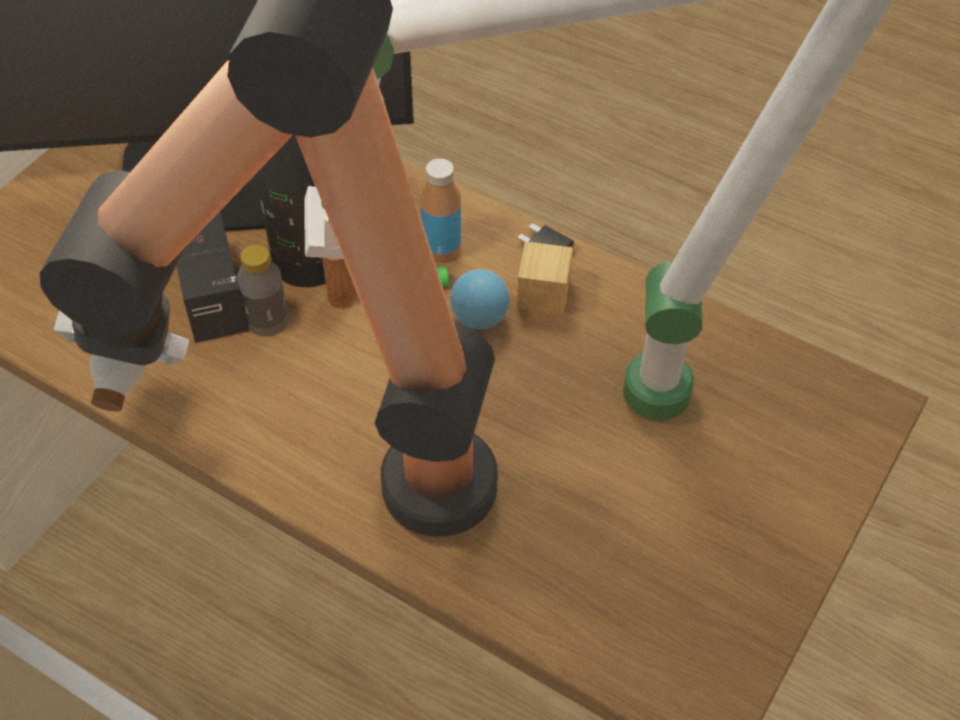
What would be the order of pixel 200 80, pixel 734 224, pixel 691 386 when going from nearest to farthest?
pixel 734 224
pixel 691 386
pixel 200 80

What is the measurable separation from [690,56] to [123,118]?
1.716 m

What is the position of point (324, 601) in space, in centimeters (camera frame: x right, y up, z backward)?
(-25.1, -38.9, -211.1)

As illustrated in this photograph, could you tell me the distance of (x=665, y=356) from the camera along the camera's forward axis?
1342 mm

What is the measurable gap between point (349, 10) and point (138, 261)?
0.902 feet

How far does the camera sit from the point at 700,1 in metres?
1.010

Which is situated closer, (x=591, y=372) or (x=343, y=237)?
(x=343, y=237)

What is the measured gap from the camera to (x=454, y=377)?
1.172 m

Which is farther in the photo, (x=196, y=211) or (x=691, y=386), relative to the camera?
(x=691, y=386)

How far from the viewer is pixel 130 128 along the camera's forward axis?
5.042 feet

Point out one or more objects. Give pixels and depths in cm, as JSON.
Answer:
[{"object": "cylinder", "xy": [338, 283], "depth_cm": 146.8}]

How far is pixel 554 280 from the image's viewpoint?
4.787 feet

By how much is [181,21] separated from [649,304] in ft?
1.964

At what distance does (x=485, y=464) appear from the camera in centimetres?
133.3

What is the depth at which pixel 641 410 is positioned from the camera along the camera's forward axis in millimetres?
1401

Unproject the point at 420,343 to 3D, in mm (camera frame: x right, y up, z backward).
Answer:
(-51, 14, -1120)

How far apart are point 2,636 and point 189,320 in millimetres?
448

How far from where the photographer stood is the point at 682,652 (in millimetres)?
1246
